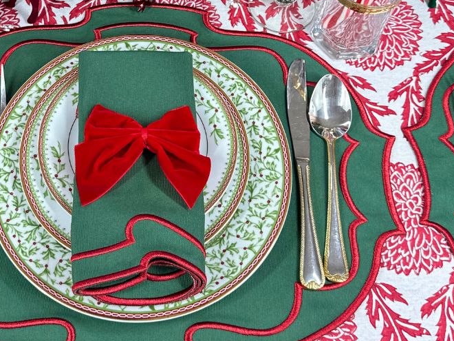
1. What gripper opening do I need for the green cloth napkin at (137,187)?
(A) 10.5 centimeters (B) 17.7 centimeters (C) 6.2 centimeters (D) 30.0 centimeters
(A) 10.5 centimeters
2. what is distance of the green cloth napkin at (137,187) to the camera
(A) 76.8 centimeters (B) 144.8 centimeters (C) 272.8 centimeters
(A) 76.8 centimeters
3. Looking at this photo, what's the depth of the silver knife at (303,173)?
(A) 83.9 centimeters (B) 148.6 centimeters (C) 263.4 centimeters
(A) 83.9 centimeters
4. What is the real-world size of the green cloth napkin at (137,187) at its longest?
(A) 11.9 centimeters (B) 35.8 centimeters (C) 20.6 centimeters (D) 6.8 centimeters
(C) 20.6 centimeters
